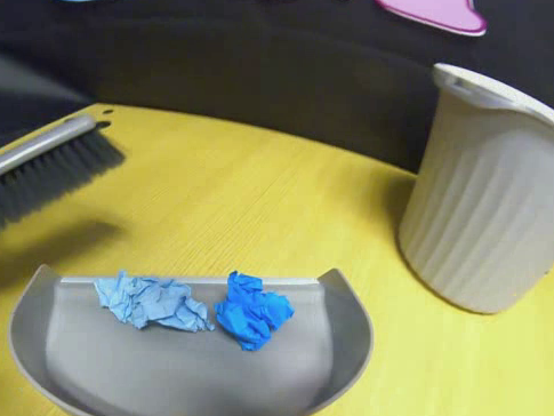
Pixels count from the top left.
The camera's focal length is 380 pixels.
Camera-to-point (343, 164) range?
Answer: 50.7 cm
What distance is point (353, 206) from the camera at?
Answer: 41.2 cm
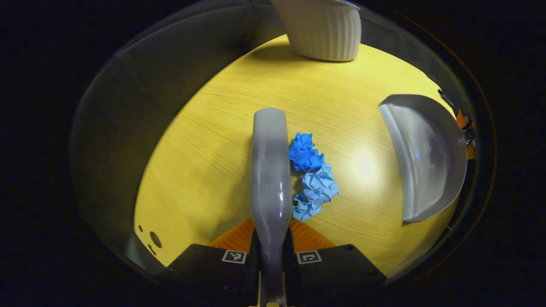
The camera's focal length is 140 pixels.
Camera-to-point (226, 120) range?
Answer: 21.7 cm
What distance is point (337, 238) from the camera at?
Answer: 13.1 cm
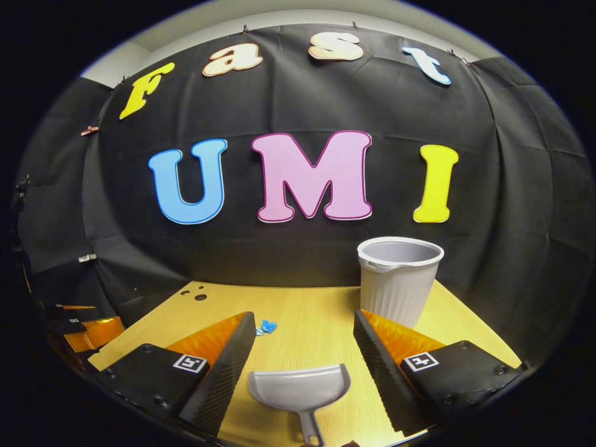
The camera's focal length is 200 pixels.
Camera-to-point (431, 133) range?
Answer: 49.9 cm
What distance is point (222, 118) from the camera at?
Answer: 55.1 cm
